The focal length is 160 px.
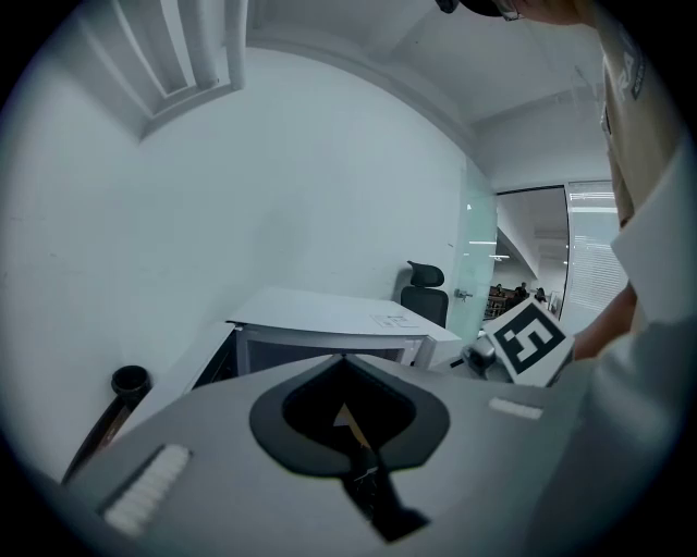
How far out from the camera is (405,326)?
0.318 metres

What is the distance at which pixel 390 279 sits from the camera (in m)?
1.065

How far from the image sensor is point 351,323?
293 mm

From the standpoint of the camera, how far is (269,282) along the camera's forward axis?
0.770m

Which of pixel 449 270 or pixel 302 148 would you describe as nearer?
pixel 302 148

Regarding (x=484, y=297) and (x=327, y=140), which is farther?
(x=484, y=297)

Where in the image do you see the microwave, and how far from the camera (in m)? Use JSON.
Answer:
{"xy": [328, 317], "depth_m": 0.309}

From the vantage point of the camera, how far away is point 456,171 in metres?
1.245

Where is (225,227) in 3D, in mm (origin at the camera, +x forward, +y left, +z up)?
(649, 572, 232)

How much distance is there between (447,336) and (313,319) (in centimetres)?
26.6

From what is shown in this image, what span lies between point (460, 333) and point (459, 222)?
3.667 feet

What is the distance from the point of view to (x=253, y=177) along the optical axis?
0.659 metres

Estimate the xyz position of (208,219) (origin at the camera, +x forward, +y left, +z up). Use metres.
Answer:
(0.607, 0.652, 0.272)

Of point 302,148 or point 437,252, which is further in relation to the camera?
point 437,252

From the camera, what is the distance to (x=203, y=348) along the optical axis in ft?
0.440

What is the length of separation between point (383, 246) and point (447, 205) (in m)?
0.784

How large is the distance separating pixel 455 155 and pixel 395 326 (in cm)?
186.6

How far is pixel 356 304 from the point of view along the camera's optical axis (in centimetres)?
45.1
